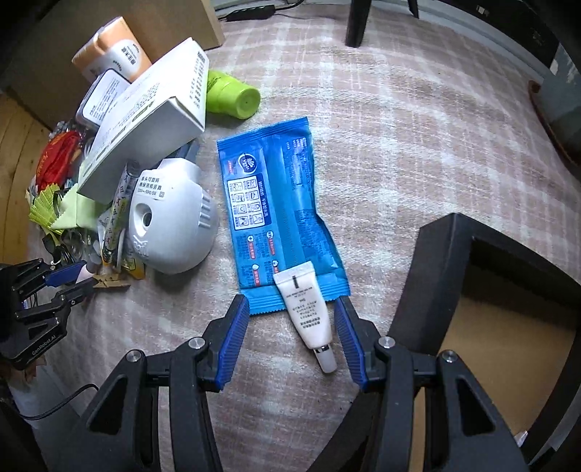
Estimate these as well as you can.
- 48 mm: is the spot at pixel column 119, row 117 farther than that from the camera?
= Yes
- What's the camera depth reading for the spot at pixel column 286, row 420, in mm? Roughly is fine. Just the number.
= 124
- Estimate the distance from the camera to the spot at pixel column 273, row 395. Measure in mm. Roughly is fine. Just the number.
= 128
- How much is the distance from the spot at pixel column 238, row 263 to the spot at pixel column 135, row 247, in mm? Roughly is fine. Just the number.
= 65
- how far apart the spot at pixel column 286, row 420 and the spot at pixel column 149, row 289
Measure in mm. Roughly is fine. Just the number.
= 147
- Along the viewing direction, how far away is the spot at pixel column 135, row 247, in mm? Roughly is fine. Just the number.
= 108
